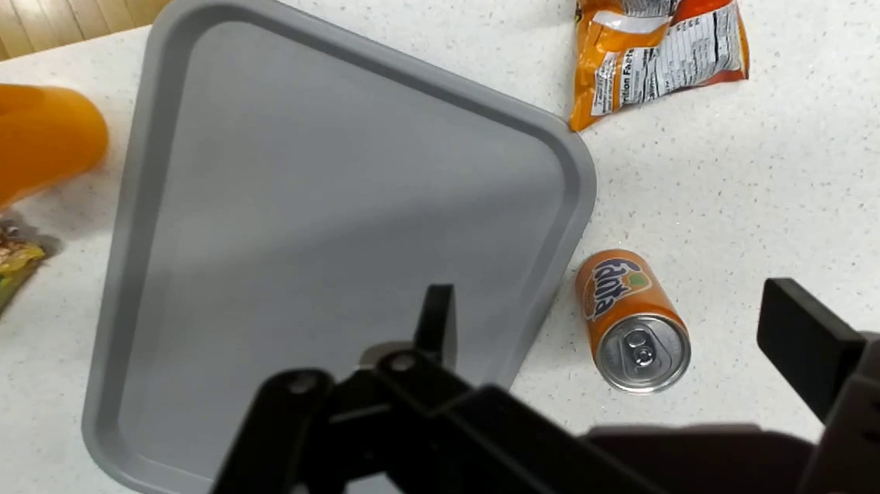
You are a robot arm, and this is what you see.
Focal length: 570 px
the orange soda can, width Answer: 51 millimeters
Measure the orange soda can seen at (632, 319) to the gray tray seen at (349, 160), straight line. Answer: 218 millimeters
